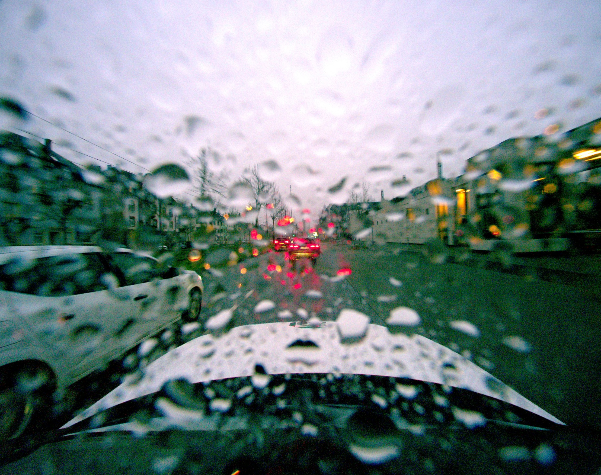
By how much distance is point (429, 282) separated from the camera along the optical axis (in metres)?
6.48

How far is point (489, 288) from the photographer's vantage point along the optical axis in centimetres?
549

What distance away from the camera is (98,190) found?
4065 centimetres

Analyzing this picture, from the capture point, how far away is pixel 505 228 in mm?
11150

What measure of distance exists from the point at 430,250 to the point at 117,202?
57.2 metres

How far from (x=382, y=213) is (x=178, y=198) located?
26.3m

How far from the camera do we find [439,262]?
400 inches

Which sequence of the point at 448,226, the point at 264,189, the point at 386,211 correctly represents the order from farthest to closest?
the point at 386,211 → the point at 264,189 → the point at 448,226

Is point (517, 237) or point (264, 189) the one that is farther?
point (264, 189)

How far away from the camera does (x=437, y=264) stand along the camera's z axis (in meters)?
9.48

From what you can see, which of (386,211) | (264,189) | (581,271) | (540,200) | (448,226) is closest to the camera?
(581,271)

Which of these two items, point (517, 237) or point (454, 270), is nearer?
point (454, 270)

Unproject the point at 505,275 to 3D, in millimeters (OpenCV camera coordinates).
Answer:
(5971, 1165, 6691)

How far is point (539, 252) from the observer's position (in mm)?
10569

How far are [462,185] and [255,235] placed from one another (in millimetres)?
20434

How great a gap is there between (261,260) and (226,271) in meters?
4.47

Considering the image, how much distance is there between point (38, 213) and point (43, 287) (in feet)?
152

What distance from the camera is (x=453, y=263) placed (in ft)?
31.5

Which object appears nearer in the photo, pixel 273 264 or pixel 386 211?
pixel 273 264

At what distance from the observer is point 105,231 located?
1827 inches

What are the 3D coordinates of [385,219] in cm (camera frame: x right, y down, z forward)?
(1279, -264, 3577)

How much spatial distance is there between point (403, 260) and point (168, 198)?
90.5ft

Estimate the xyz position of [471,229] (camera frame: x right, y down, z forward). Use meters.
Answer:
(10.02, -0.39, 13.51)
